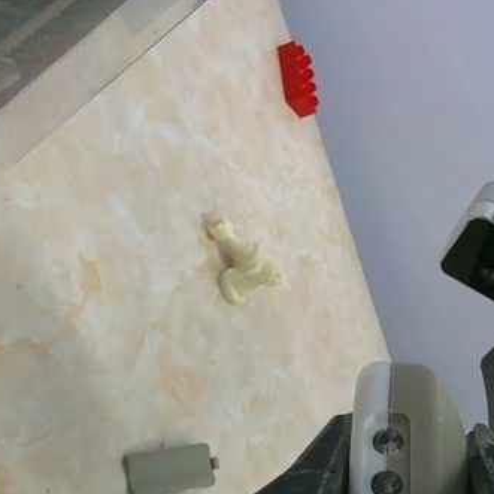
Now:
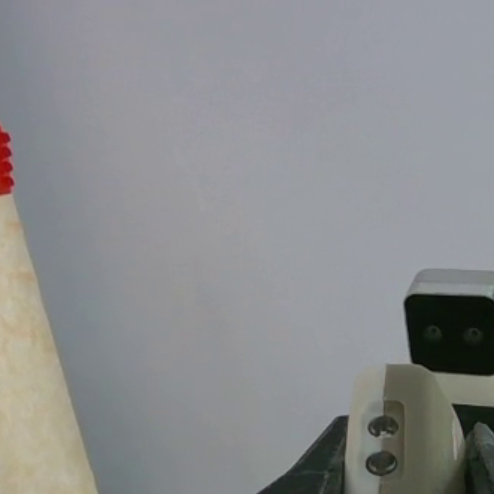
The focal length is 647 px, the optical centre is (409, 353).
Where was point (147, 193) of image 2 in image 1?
[428, 98]
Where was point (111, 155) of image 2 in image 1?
[393, 65]
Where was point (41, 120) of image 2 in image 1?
[329, 39]
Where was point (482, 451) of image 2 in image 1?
on the gripper
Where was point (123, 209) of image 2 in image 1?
[406, 117]
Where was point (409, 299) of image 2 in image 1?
moved
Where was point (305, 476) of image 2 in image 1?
on the gripper
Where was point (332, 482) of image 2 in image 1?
on the gripper
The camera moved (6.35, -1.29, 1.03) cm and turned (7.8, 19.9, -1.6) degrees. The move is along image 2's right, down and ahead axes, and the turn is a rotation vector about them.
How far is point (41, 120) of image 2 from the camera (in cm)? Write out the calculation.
In image 1: (329, 39)
Lens distortion: too large to triangulate
Depth by eye: about 68.3 cm
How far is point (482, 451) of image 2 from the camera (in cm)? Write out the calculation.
In image 1: it moves with the camera, so can't triangulate
Depth by eye: about 12.2 cm
